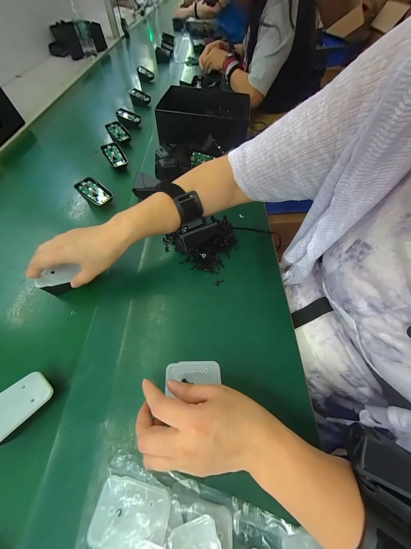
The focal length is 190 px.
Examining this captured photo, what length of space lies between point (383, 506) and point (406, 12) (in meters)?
2.743

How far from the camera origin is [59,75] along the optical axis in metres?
0.847

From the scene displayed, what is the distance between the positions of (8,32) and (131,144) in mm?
952

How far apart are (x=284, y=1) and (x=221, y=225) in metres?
0.775

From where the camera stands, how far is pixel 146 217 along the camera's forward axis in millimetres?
250

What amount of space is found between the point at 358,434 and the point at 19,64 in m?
1.723

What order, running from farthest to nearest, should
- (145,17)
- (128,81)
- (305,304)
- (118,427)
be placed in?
1. (145,17)
2. (128,81)
3. (305,304)
4. (118,427)

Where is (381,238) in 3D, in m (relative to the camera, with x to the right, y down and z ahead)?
(0.153, -0.031, 0.165)

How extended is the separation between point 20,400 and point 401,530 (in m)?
0.355

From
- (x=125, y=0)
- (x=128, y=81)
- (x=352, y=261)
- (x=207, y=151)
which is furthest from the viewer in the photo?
(x=125, y=0)

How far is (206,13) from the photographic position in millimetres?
1262

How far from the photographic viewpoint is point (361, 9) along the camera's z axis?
1518mm

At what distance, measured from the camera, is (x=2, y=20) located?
782mm

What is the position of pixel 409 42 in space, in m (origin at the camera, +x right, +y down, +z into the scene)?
(0.145, -0.164, 0.135)

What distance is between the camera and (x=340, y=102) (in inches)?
6.74

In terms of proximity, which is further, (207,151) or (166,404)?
(207,151)

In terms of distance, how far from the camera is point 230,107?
0.554 meters

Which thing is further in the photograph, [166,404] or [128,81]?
[128,81]

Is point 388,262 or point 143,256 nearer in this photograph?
point 388,262

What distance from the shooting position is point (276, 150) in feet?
0.727

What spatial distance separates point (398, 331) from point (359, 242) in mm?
85

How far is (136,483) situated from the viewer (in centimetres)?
18.7

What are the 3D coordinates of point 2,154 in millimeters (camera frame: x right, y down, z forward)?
(-536, -317, 499)
